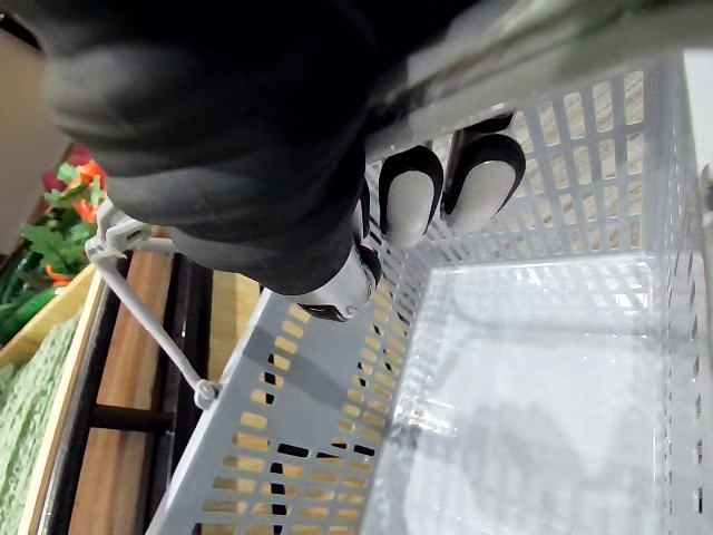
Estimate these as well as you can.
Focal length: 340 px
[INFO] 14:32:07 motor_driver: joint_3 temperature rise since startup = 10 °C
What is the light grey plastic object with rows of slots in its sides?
A plastic basket
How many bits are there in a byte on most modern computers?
Eight bits
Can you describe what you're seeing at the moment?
I see my black and white fingers at the side of an empty light grey plastic basket, with leafy greens and red and orange items off to the left.
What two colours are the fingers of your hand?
Black and white
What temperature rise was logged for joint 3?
The logged temperature rise for joint 3 was 10 °C.
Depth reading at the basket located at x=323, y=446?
about 10.6in
